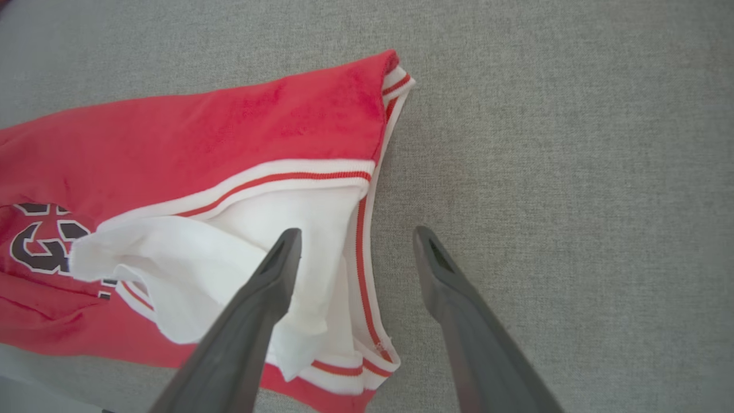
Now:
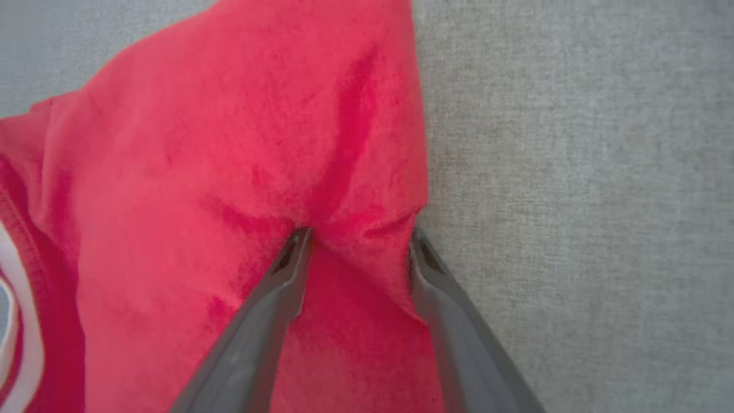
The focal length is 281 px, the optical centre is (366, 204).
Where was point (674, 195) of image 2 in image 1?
[489, 133]
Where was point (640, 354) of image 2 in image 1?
[479, 228]
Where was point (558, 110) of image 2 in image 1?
[423, 91]
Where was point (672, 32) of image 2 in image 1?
[485, 44]
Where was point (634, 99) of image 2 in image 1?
[464, 82]
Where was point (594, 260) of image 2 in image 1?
[447, 174]
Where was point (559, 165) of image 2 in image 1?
[424, 121]
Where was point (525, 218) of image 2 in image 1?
[407, 153]
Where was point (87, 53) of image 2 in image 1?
[109, 67]
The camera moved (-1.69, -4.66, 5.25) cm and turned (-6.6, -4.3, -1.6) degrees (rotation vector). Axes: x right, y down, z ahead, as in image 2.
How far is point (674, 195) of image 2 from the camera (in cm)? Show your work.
Match in image 1: (489, 133)
Lens distortion: too large to triangulate
Depth by eye ~ 7.7 cm
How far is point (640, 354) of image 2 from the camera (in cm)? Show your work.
Match in image 1: (479, 228)
Lens distortion: too large to triangulate
Depth by eye ~ 7.9 cm
